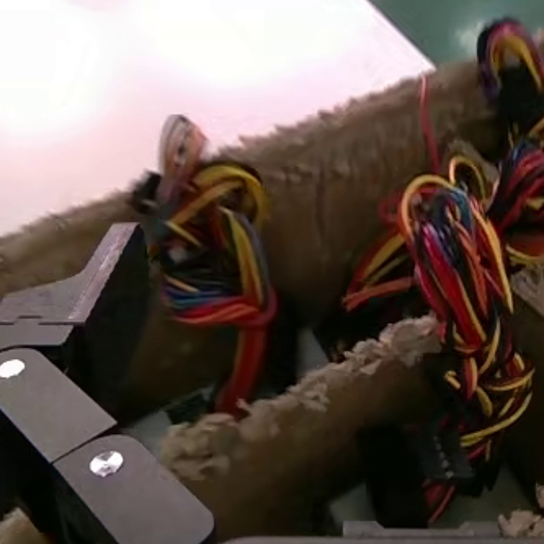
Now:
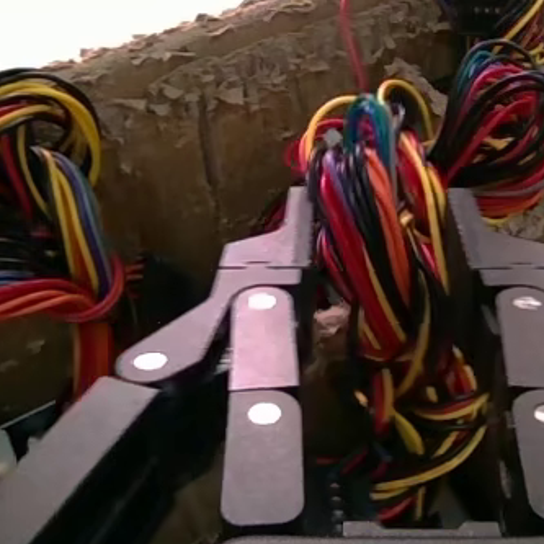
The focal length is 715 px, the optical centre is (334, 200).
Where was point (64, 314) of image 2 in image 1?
[245, 321]
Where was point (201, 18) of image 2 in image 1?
[323, 115]
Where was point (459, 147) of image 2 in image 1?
[508, 208]
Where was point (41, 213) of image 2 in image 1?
[226, 251]
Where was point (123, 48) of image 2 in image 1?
[272, 136]
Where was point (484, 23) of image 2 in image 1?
[521, 115]
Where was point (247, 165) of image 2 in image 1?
[347, 216]
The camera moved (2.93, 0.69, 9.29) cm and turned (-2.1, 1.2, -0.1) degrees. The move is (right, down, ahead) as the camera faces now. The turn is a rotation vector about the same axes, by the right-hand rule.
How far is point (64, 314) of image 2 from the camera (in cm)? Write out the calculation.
Match in image 1: (245, 321)
Lens distortion: small
With the camera's turn undone = (245, 321) rotated by (2.1, -1.2, 0.1) degrees = (230, 294)
Shift in x = 230 - 64 = 166 px
Pixels from centre = 230 - 334 = -104 px
Depth = (focal length · move right - pixels from centre · move ahead) / shift = (715 · 2.93 - (-104) · 9.29) / 166 = (2094.95 - (-966.16)) / 166 = 3061.11 / 166 = 18.4 cm
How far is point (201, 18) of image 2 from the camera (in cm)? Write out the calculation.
Match in image 1: (323, 115)
Lens distortion: small
With the camera's turn undone = (323, 115) rotated by (2.1, -1.2, 0.1) degrees = (308, 88)
Shift in x = 308 - 201 = 107 px
Pixels from centre = 308 - 334 = -26 px
Depth = (focal length · move right - pixels from centre · move ahead) / shift = (715 · 2.93 - (-26) · 9.29) / 107 = (2094.95 - (-241.54)) / 107 = 2336.49 / 107 = 21.8 cm
